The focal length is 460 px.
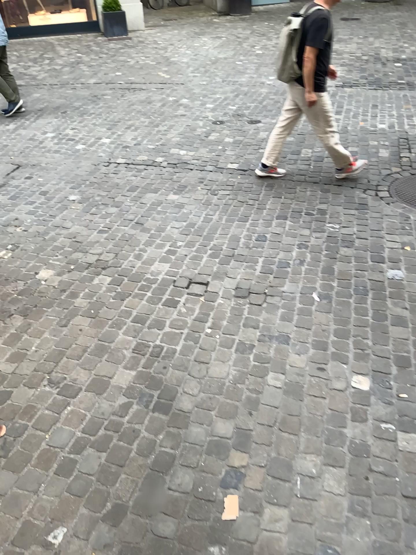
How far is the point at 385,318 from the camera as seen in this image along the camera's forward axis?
2617 millimetres

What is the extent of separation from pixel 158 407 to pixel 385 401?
107 cm

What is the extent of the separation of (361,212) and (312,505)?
100 inches

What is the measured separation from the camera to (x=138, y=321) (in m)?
2.69

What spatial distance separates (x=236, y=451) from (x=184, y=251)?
5.40 ft

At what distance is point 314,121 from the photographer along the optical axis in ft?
12.7

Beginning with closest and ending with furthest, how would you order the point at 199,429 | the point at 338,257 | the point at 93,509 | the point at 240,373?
the point at 93,509 → the point at 199,429 → the point at 240,373 → the point at 338,257

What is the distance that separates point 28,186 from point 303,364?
3233 millimetres

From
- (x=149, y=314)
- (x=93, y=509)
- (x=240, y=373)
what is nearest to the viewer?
(x=93, y=509)

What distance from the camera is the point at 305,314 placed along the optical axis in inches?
106

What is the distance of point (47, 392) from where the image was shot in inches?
88.9

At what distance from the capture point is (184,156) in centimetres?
487

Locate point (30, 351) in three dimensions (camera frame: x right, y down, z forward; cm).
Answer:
(-96, 43, 250)

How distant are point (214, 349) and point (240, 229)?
130 centimetres

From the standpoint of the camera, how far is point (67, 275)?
3.08 meters

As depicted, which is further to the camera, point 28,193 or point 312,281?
point 28,193

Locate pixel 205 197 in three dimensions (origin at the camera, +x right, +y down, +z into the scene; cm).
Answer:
(-1, -65, 403)

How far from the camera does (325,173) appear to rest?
173 inches

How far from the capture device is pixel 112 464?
6.30 ft

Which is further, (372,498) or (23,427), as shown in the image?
(23,427)

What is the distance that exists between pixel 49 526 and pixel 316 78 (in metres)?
3.44

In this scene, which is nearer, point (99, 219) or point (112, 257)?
point (112, 257)

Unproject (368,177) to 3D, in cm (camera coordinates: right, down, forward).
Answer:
(152, -88, 431)
